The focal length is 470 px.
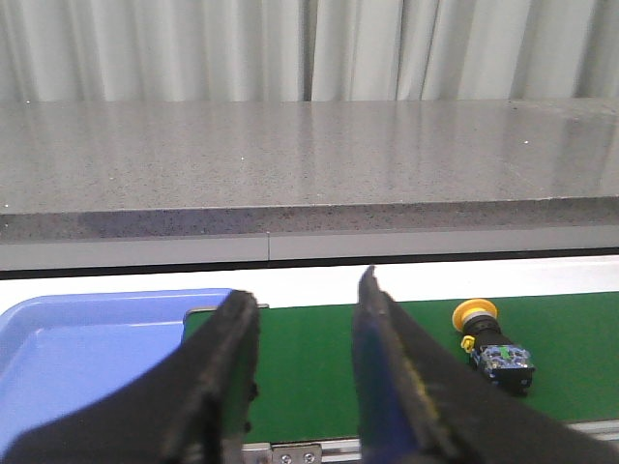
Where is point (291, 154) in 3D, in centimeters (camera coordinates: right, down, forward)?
(-3.2, -9.6, 81.0)

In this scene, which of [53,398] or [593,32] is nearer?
[53,398]

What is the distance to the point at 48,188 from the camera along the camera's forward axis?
0.65 metres

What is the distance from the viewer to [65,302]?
525 millimetres

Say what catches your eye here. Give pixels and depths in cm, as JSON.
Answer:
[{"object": "button", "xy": [493, 346], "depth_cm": 37.8}, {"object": "blue tray", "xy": [88, 349], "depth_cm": 50.0}]

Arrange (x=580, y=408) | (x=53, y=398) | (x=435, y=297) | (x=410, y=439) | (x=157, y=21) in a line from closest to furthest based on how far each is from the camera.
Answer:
(x=410, y=439)
(x=580, y=408)
(x=53, y=398)
(x=435, y=297)
(x=157, y=21)

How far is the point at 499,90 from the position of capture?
1.19 meters

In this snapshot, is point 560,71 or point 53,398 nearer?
point 53,398

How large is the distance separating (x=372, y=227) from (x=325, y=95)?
2.018 feet

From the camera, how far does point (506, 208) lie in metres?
0.64

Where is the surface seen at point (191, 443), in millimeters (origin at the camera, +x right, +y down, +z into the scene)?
(-16, 32, 66)

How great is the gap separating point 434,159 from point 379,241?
0.23 metres

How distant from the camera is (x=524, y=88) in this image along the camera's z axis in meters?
1.23

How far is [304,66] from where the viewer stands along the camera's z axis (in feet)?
3.73

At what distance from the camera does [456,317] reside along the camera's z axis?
16.95 inches

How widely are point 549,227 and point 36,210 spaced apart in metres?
0.67

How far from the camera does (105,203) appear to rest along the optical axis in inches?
24.02

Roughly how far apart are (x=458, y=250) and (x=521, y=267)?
0.09m
